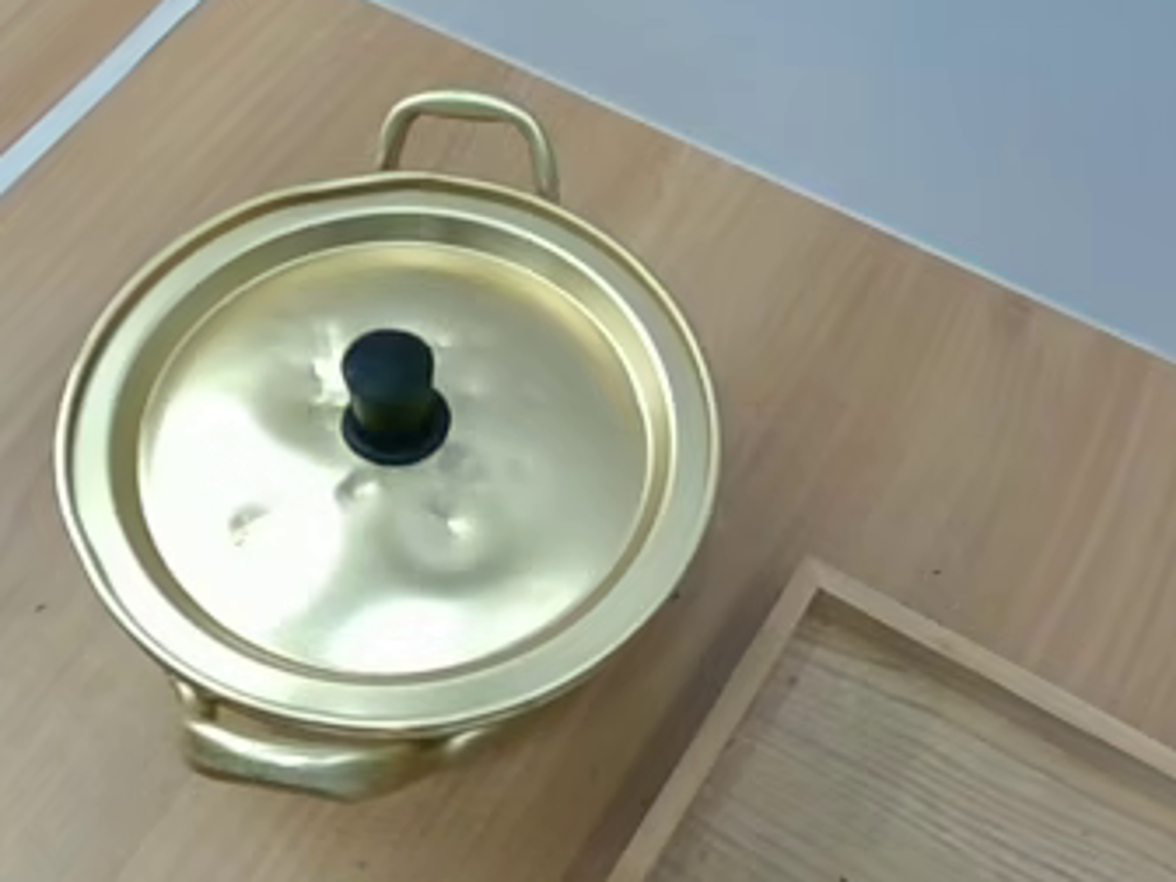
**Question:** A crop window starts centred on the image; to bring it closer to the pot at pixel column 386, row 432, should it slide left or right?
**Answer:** Left.

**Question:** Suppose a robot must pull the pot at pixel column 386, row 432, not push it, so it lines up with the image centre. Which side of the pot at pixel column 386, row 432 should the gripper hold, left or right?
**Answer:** Right.

